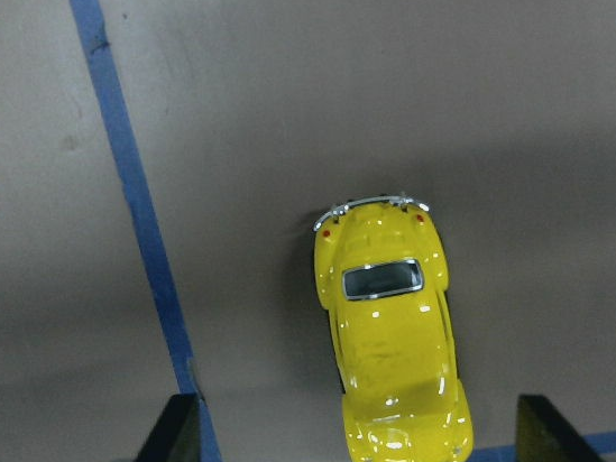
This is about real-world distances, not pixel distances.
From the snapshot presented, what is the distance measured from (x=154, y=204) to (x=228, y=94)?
2.05 inches

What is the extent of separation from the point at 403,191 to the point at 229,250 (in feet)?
0.235

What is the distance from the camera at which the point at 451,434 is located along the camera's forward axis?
0.620 ft

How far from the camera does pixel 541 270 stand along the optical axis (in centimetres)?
19.8

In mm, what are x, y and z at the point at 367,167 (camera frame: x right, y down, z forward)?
(22, -24, 195)

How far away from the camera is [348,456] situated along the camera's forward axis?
8.90 inches

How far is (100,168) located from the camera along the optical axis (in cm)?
20.2

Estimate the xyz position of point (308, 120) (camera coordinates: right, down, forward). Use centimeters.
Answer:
(0.0, -4.1, 19.2)

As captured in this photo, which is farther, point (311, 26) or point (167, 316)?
point (167, 316)

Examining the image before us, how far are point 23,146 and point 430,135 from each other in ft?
0.512

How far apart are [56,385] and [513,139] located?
0.699ft

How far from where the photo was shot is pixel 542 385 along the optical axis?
0.210 m

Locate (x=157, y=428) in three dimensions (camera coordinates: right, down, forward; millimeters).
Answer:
(-36, 48, 127)

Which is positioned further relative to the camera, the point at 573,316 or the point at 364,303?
the point at 573,316

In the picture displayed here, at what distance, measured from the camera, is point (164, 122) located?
196 mm

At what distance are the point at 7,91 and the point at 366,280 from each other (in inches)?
6.02

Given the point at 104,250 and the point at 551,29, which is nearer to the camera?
the point at 551,29

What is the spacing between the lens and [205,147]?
19.7 cm

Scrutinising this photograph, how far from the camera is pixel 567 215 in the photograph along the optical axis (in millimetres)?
192

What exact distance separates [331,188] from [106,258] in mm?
96

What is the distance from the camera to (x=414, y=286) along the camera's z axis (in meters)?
0.172
